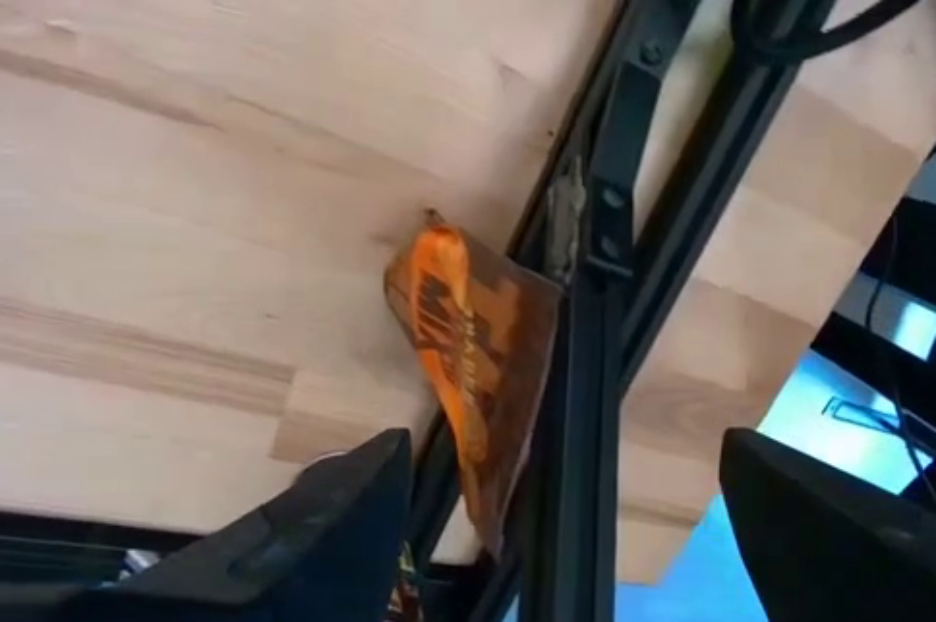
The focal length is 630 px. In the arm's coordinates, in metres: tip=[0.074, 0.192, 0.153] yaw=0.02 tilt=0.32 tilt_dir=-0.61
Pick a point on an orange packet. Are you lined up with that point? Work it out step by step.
Orange packet: pixel (474, 306)
Spot straight below the gripper: (480, 265)
Offset right in the picture ≈ -0.002 m
Offset up in the picture ≈ -0.010 m
Picture right, in the arm's axes = (cos(yaw), sin(yaw)) = (cos(0.02), sin(0.02)) = (1.000, 0.020)
Picture up, in the arm's axes = (-sin(yaw), cos(yaw)) = (-0.020, 1.000)
Move = offset right × picture right + offset up × picture up = -0.002 × (1.000, 0.020) + (-0.010) × (-0.020, 1.000) = (-0.002, -0.010) m
Goal = tip + move = (0.074, 0.192) + (-0.002, -0.010) = (0.072, 0.182) m
Distance to move = √((-0.002)² + (-0.010)²) = 0.010 m
Lined up (within 0.02 m)? 0.010 < 0.02, so yes
